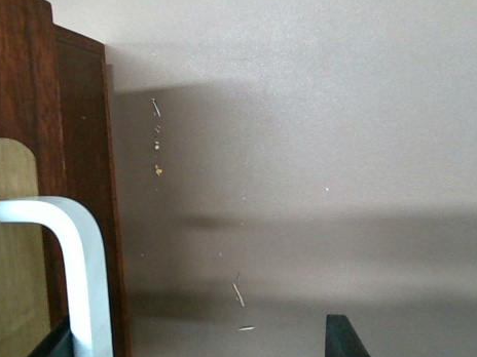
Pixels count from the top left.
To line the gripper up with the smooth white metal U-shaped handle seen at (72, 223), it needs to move 0.043 meters left.
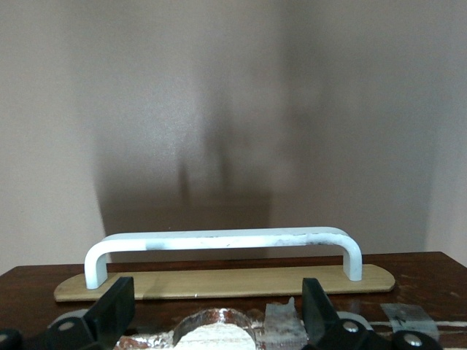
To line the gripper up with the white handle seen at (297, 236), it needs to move 0.046 meters right.
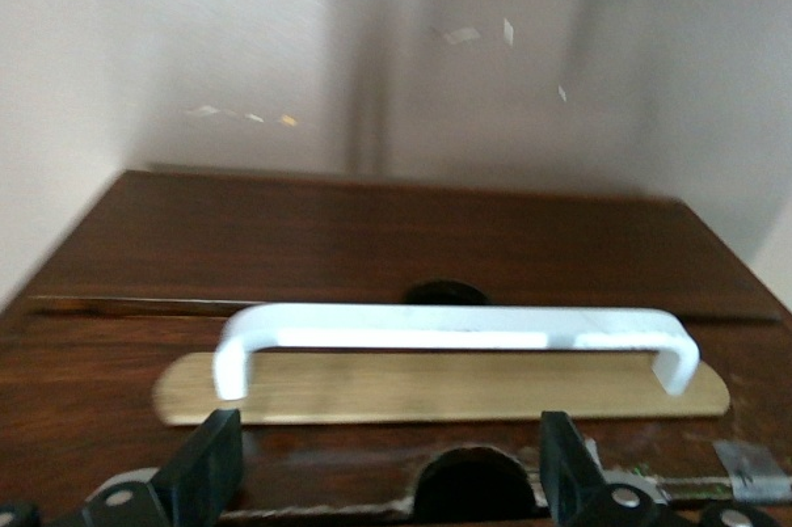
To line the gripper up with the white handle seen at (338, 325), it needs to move 0.016 meters left.
